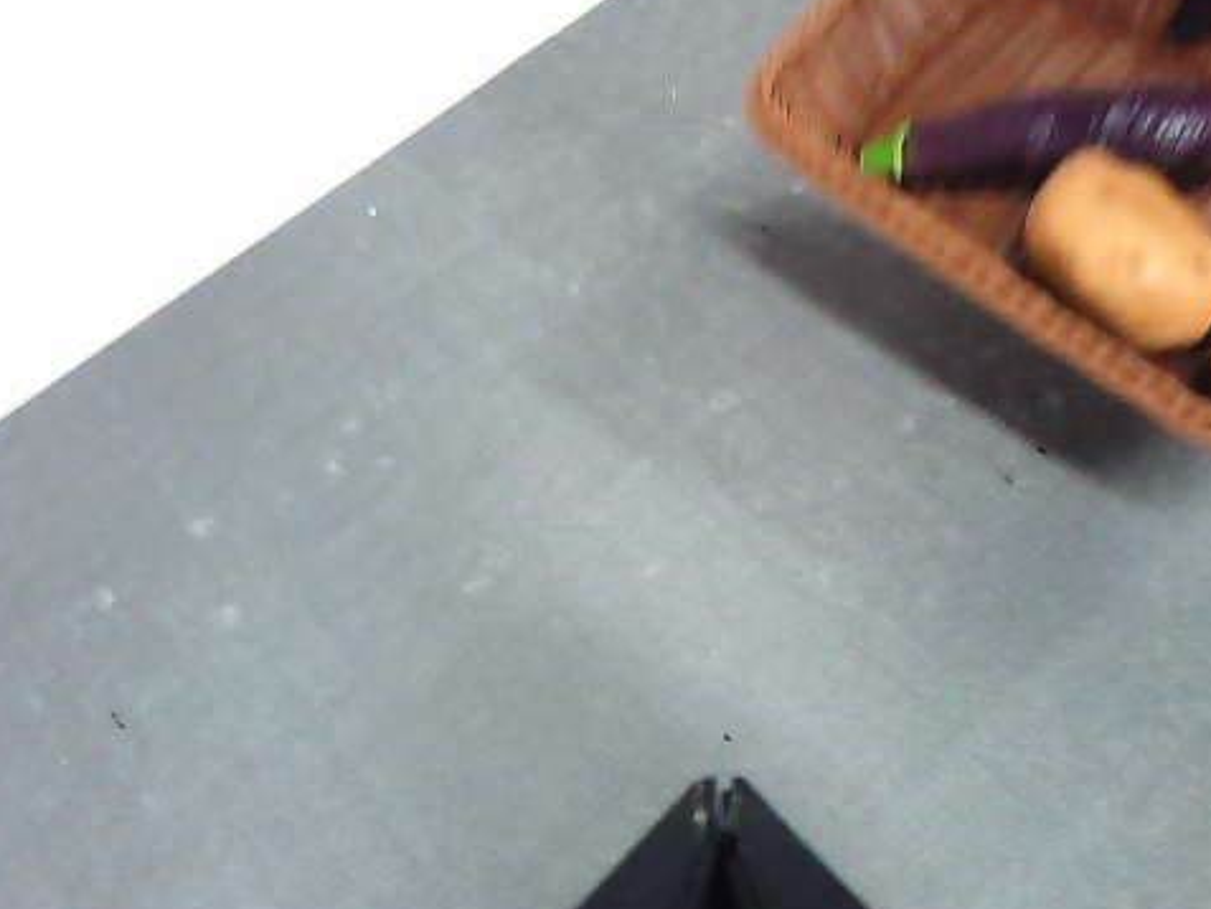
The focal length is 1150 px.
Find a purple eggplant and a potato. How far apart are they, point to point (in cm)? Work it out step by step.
Purple eggplant: at (1189, 130), depth ≈ 50.4 cm
Potato: at (1120, 245), depth ≈ 47.4 cm
Offset across the image ≈ 7.1 cm
Depth offset = 50.4 − 47.4 = 3.0 cm
Total distance = √(offset across the image² + depth offset²) = √(7.1² + 3.0²) = 7.7 cm
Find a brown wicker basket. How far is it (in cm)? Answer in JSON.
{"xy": [889, 46], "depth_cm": 58.5}
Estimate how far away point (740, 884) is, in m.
0.103
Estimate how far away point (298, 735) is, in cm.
58.0
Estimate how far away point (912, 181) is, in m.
0.565
